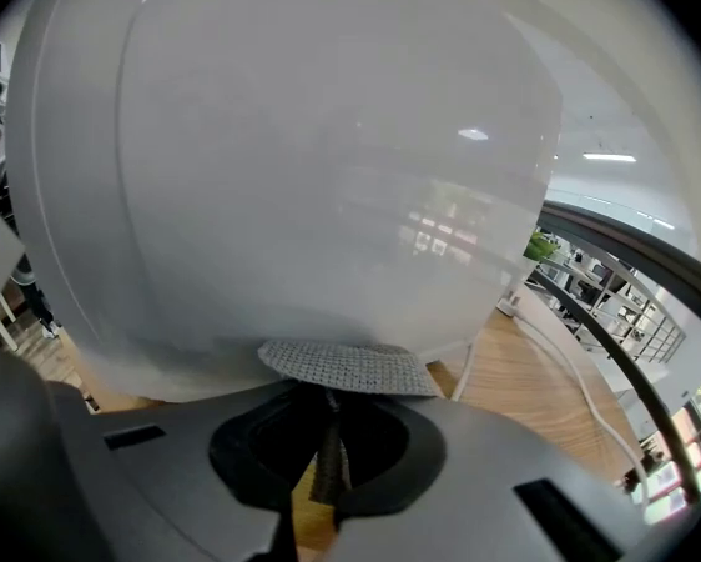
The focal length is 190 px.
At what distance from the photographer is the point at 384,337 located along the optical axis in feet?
0.389

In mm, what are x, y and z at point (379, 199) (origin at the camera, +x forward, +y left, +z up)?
(64, -11, 29)

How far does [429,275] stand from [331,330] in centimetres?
5.7

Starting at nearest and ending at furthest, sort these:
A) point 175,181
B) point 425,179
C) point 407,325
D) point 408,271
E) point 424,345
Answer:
point 175,181, point 425,179, point 408,271, point 407,325, point 424,345

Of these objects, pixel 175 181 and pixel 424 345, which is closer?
pixel 175 181

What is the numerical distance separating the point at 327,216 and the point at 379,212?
0.064ft

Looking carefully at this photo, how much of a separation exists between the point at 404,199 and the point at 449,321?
0.100 m

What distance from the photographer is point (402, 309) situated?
99mm

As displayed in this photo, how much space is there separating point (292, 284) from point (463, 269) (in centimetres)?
9.4

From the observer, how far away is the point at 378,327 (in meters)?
0.101

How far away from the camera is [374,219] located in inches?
2.64

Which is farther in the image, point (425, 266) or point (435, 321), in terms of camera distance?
point (435, 321)

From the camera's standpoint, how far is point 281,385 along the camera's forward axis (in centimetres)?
8.0

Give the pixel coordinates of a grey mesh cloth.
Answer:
(346, 366)

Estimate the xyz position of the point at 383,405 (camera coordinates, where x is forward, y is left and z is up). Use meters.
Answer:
(0.069, -0.014, -0.051)

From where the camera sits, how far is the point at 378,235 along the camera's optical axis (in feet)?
0.232

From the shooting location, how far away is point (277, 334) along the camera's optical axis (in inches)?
3.77

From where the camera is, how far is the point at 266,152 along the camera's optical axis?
4.4 centimetres
